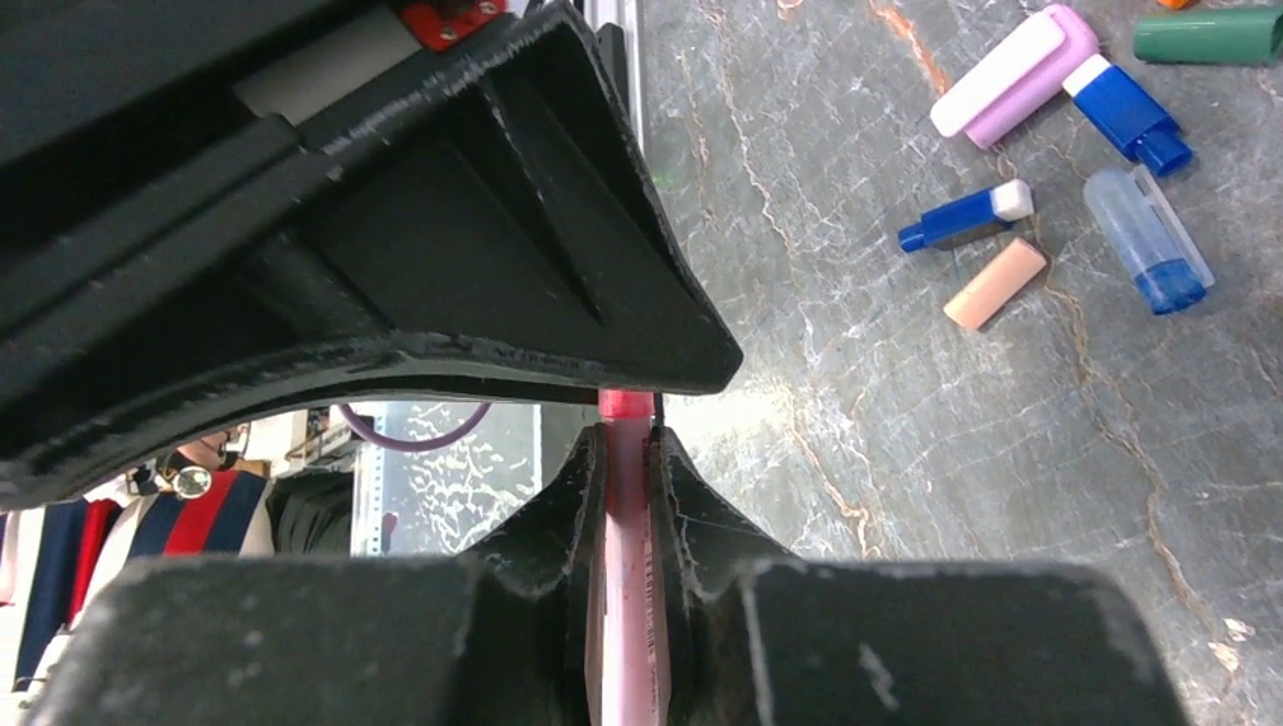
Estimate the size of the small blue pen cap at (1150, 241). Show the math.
Real size ≈ 4.2 cm
Endpoints: (1107, 170), (1190, 305)
Size in the image = √((1190 - 1107)² + (305 - 170)²) = 158 px
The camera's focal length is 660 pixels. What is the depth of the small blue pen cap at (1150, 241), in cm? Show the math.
Depth = focal length · real size / size in the image = 660 · 4.2 / 158 = 17.5 cm
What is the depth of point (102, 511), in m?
0.87
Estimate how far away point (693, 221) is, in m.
0.34
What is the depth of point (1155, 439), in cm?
17.2
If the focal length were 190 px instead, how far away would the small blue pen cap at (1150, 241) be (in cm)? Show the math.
Depth = focal length · real size / size in the image = 190 · 4.2 / 158 = 5.1 cm
